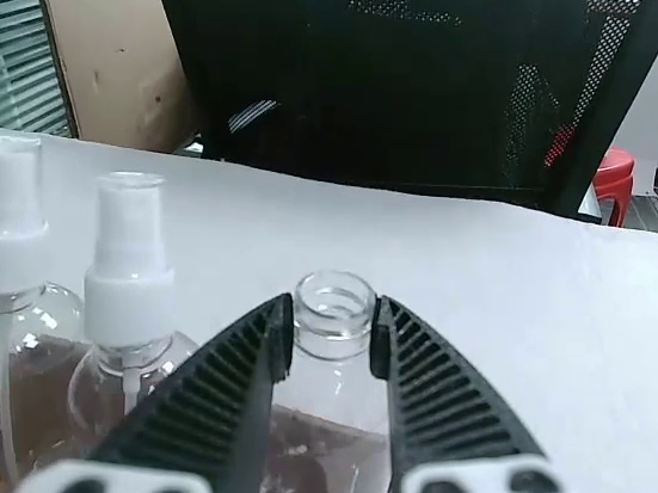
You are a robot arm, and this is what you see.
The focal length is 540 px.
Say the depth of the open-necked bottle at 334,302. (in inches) Approximately 5.9in.
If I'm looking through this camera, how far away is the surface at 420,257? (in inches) 15.5in.
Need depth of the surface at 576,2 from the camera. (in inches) 16.0in.
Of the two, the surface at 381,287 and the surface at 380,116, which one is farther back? Looks like the surface at 380,116.
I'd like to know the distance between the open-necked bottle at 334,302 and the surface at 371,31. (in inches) Roughly 15.0in.
